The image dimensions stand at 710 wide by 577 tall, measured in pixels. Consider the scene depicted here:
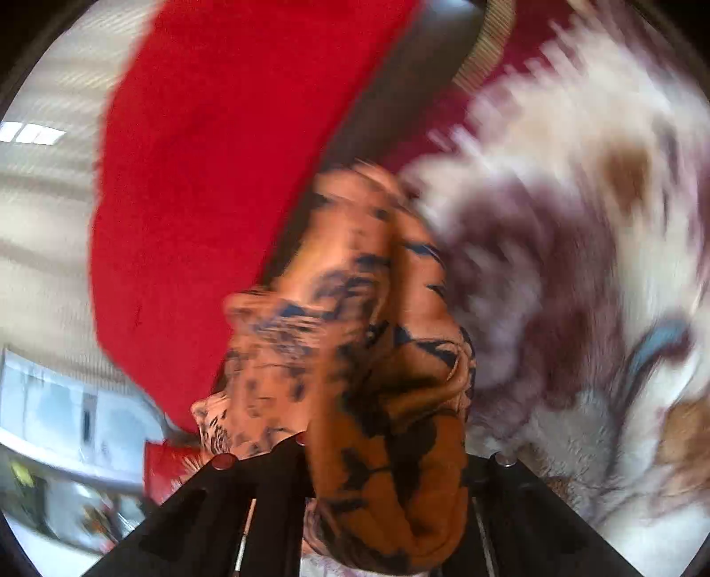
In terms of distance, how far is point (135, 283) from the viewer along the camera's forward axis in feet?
1.424

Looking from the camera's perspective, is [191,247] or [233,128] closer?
[233,128]

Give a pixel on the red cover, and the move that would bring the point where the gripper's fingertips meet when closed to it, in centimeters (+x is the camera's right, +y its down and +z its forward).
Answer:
[213, 177], offset (-19.0, -20.8, 15.8)

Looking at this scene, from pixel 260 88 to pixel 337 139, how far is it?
0.116 metres

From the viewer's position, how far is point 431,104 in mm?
209

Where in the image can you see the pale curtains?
[40,213]

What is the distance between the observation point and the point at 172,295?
1.372ft

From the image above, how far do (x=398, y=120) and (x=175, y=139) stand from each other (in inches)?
11.78

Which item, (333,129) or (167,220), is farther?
(167,220)

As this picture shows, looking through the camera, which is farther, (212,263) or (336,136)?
(212,263)

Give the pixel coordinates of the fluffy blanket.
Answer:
[577,266]

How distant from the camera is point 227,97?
0.734 ft

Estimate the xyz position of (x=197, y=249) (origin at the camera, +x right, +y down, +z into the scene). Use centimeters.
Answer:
(-24.3, -9.0, 35.3)

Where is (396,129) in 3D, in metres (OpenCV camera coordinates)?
(0.038, -0.182, 0.233)

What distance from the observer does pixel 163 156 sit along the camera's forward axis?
274mm

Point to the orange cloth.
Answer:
(368, 337)

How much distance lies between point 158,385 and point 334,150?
0.774 m

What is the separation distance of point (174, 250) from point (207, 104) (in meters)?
0.236

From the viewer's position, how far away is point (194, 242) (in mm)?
348

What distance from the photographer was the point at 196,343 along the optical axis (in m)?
0.470

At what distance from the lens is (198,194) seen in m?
0.303
